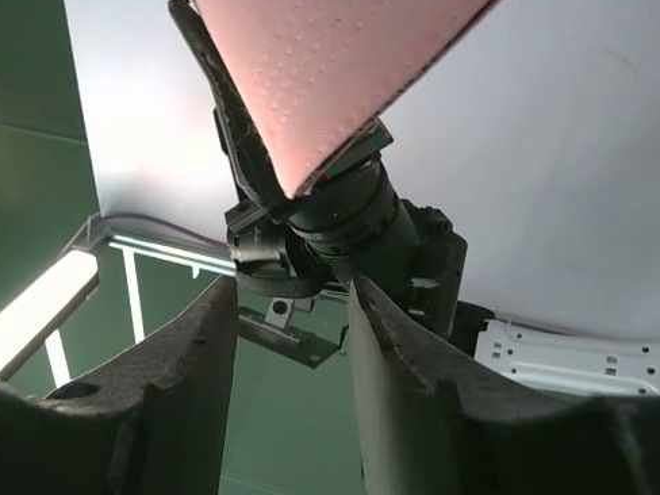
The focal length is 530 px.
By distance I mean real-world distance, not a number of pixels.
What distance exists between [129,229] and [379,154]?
2.492 ft

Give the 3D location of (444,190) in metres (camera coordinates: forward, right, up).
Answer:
(0.746, 0.159, 0.081)

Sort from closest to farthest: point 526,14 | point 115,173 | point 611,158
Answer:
point 526,14 < point 611,158 < point 115,173

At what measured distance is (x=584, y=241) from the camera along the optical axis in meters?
0.743

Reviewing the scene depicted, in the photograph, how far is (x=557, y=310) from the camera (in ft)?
2.690

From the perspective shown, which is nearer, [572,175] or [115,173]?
[572,175]

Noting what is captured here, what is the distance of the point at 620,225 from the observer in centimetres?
71.6

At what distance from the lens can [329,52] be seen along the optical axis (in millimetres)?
114

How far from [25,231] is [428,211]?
121.1 centimetres

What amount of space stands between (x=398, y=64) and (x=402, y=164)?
0.644 meters

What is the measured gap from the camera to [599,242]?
29.04 inches

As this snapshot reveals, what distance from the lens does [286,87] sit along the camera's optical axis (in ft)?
0.412

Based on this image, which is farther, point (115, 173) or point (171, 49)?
point (115, 173)

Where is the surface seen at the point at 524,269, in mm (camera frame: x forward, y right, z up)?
(792, 283, -32)

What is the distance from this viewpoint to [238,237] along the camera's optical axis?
1.131 feet

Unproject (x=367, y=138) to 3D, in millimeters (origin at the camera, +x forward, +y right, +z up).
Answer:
(224, 16, 46)

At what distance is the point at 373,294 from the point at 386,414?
0.136 ft

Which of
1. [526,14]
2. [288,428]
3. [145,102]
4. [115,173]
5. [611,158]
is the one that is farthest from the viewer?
[288,428]

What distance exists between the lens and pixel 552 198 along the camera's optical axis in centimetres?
71.6

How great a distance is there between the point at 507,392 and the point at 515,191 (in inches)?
27.32

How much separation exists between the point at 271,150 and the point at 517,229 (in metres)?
0.675

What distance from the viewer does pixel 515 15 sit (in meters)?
0.597

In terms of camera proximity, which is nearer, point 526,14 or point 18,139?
point 526,14
